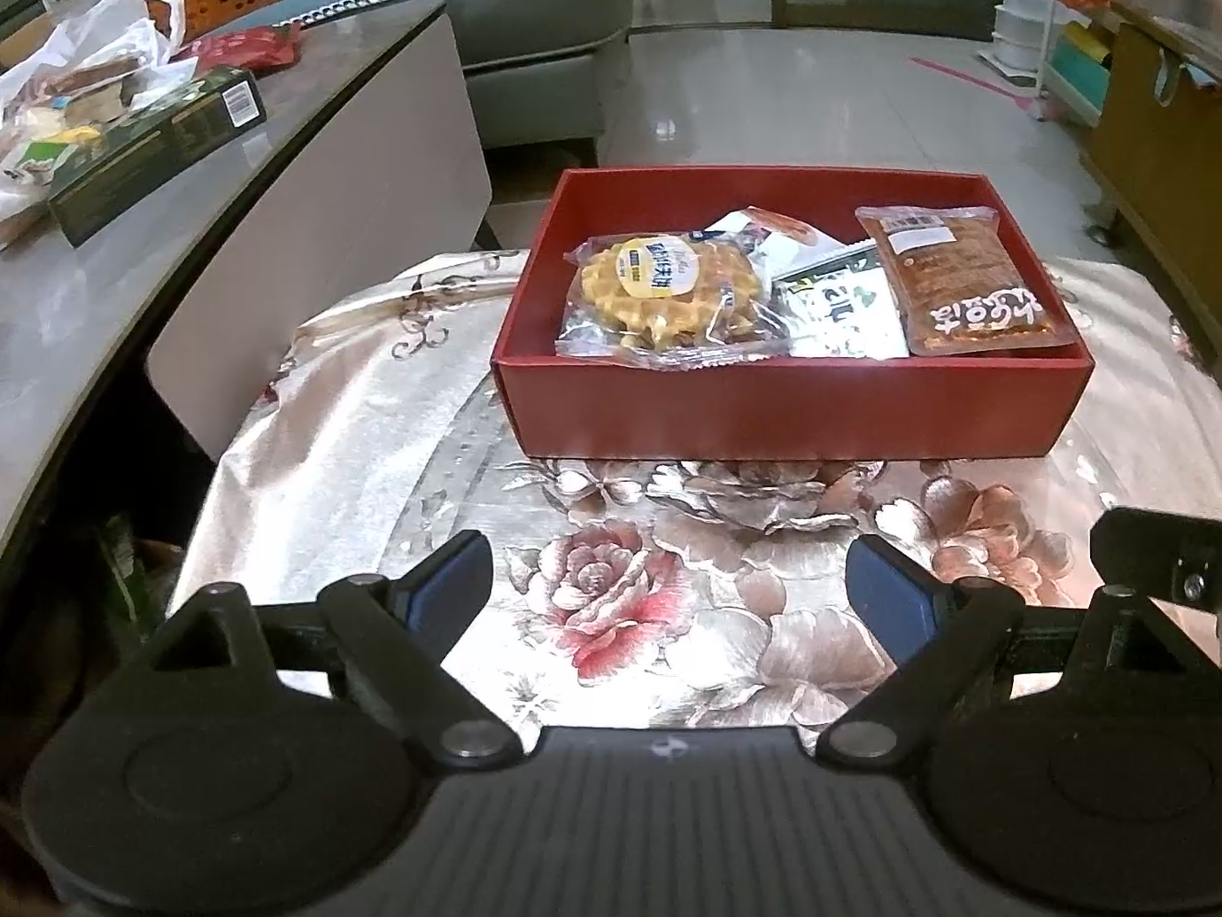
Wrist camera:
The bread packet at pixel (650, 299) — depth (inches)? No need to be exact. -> About 11 in.
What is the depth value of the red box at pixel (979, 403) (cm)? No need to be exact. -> About 29 cm.
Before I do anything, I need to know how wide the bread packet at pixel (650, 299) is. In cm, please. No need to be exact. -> About 9 cm.
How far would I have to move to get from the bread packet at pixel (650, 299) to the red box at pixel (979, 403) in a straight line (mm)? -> About 162 mm.
